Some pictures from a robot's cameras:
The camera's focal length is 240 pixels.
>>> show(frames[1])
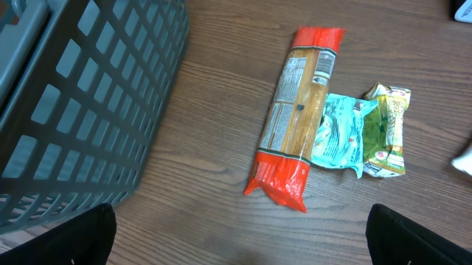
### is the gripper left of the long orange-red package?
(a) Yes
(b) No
(a) Yes

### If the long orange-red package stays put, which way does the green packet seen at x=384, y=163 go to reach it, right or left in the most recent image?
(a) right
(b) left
(b) left

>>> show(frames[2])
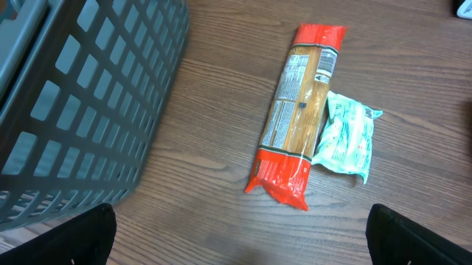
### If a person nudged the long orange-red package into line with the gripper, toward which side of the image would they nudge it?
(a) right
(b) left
(b) left

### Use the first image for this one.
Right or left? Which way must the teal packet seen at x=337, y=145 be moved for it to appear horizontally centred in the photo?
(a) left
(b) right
(a) left

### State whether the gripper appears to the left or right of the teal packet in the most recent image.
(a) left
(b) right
(a) left

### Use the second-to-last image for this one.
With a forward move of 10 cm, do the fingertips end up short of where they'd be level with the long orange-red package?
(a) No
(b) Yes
(b) Yes

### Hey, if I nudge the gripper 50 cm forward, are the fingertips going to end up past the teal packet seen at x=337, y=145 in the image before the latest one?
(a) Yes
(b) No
(a) Yes

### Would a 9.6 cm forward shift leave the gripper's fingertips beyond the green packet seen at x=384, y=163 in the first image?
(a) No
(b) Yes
(a) No

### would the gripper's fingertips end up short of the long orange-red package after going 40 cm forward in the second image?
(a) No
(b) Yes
(a) No

